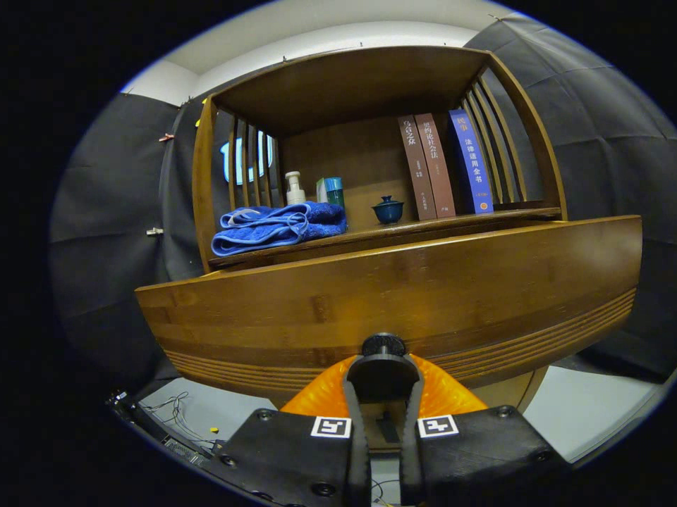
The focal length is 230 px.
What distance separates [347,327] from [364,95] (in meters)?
0.558

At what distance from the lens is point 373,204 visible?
58.7cm

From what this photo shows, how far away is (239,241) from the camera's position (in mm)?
310

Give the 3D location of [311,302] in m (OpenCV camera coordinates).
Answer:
(-0.019, 0.038, 0.155)

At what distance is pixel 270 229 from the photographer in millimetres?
299

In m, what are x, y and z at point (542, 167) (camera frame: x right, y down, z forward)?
(0.282, -0.153, 0.212)

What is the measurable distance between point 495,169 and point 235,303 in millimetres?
518

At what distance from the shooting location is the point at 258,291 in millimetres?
165

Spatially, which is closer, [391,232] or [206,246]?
[391,232]

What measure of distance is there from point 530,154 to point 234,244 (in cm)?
105.1

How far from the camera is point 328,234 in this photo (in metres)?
0.336

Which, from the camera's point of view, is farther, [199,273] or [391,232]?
[199,273]

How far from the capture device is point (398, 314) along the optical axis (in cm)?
14.1

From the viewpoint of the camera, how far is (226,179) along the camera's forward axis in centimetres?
98.1

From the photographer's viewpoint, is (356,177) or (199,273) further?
(199,273)

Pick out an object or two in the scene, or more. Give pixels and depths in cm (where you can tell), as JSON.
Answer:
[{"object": "folded blue towel", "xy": [278, 226], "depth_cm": 29.9}, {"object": "floor", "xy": [216, 405]}, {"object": "countertop", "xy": [465, 218]}, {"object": "small blue lidded cup", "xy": [388, 210], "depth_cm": 47.9}, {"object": "teal box", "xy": [331, 192], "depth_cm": 49.6}, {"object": "white pump bottle", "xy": [294, 189], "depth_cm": 51.8}]

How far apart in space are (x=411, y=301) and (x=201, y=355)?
21.6 cm

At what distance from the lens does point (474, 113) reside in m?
0.368
